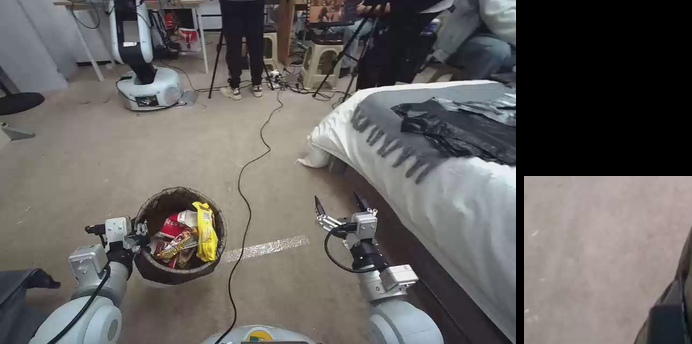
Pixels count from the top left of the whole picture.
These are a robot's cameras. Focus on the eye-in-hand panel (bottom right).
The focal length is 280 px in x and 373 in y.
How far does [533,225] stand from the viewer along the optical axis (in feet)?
3.314

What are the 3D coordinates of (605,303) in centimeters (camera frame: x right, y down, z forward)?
(-0.4, 8.5, 74.0)

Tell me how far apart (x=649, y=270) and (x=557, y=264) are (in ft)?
0.897

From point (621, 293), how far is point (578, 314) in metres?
0.118

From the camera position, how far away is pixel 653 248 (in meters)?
0.825

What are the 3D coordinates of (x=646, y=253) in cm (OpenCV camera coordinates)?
(11.6, -1.5, 82.1)

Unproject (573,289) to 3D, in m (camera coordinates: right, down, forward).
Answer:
(-0.088, 0.062, 0.793)

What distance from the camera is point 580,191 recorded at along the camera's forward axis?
108.7 centimetres

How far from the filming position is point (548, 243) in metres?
0.935

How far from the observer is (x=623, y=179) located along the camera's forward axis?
1.086 meters

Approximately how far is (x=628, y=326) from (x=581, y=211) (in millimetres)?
427

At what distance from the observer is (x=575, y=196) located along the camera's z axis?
1.071m

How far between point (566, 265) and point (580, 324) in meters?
0.187

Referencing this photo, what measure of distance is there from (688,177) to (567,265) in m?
0.505

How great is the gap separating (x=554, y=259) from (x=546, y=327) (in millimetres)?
195

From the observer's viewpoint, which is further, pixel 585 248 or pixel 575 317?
pixel 585 248

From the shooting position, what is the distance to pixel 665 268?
767 mm

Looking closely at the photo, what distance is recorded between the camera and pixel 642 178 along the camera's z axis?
3.492ft

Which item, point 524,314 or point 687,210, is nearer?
point 524,314

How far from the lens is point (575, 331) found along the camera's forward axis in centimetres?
70.8
